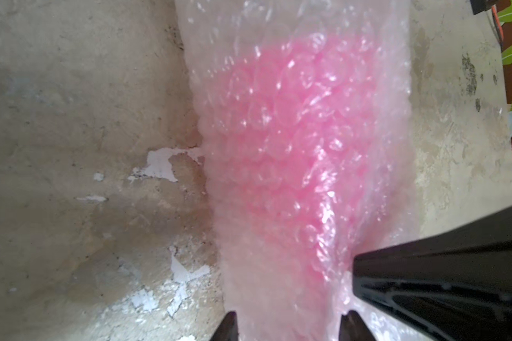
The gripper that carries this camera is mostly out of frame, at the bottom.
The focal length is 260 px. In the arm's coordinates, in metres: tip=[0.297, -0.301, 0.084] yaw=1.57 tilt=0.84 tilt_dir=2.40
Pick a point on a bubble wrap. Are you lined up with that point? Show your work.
Bubble wrap: pixel (297, 35)
Spot straight below the gripper: (222, 285)
Gap right in the image ≈ -0.007 m (as if seen from straight overhead; perspective puts the point's pixel right of the landing spot)
Gap up in the image ≈ 0.096 m
Image right, in the arm's axes = (cos(yaw), sin(yaw)) = (cos(1.57), sin(1.57)) = (0.001, 1.000)
Image up, in the arm's axes = (-sin(yaw), cos(yaw)) = (-1.000, 0.001)
Move = gap right × image right + gap up × image up = -0.007 × (0.001, 1.000) + 0.096 × (-1.000, 0.001) = (-0.096, -0.007) m
Goal = tip + move = (0.297, -0.301) + (-0.096, -0.007) = (0.201, -0.308) m
Length of the move = √((-0.096)² + (-0.007)²) = 0.096 m
Lined up (within 0.02 m)? 0.096 ≥ 0.02, so no
